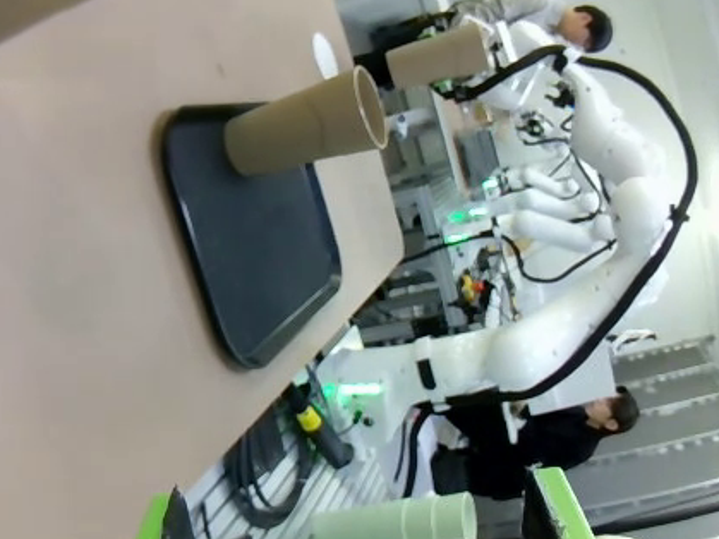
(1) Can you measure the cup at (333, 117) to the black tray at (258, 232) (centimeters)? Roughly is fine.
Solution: 16 centimeters
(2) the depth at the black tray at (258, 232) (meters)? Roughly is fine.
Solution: 0.68 meters
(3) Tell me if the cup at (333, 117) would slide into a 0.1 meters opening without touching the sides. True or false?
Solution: true
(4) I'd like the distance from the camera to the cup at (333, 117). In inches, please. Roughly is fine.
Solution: 23 inches
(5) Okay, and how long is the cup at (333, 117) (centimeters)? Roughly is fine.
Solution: 17 centimeters
